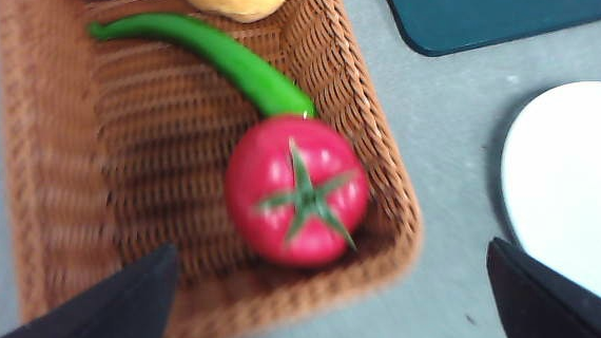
on the wrist cam picture how far up or down is the green pepper at (217,59) from where the fingers aim
I need it in mm.
Answer: Up: 11mm
what sideways move puts the gripper in line with the tomato at (297,191) (mm)?
Answer: Left: 20mm
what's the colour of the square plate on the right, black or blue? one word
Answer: White
Give me the side offset to the wicker basket at (37,203), measured from the fingertips. I need it in mm.
Answer: Left: 144mm
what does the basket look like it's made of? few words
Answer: Woven wicker
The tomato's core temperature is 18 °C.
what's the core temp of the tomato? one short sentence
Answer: The tomato's core temperature is 18 °C.
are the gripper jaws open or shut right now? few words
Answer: Wide open
